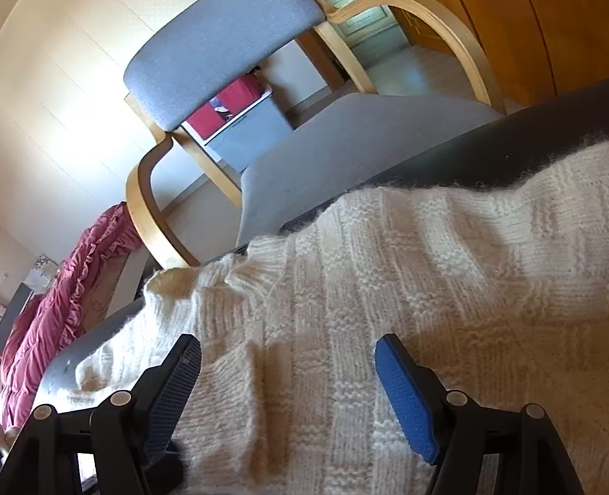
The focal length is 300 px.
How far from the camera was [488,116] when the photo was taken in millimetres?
304

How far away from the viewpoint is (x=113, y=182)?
7.445ft

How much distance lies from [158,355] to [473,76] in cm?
48.9

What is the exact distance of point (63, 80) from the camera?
1.575m

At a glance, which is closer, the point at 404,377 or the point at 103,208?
the point at 404,377

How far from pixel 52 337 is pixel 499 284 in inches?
56.76

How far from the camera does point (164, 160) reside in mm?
2231

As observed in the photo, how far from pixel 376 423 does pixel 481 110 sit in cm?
39.8

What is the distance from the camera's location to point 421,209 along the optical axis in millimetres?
152

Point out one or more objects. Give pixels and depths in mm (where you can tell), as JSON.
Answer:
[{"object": "grey storage box", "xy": [242, 128], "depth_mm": 1811}, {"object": "cream knitted sweater", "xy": [387, 324], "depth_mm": 127}, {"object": "grey-cushioned wooden armchair", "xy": [219, 40], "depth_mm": 505}, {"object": "pink ruffled bed cover", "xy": [65, 306], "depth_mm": 1023}, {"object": "dark tabletop", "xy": [531, 142]}]

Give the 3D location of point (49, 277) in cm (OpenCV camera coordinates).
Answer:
(-293.7, 30.2, 248.9)

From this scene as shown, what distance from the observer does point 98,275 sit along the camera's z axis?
127.8 cm

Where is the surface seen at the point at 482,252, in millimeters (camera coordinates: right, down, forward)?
(82, 1, 120)

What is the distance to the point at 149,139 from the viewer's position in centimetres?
210.2

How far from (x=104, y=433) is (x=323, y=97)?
2.390 meters

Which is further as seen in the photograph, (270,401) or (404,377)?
(270,401)

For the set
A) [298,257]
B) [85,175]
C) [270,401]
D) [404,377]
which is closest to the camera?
[404,377]

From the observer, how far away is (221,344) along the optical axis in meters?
0.181
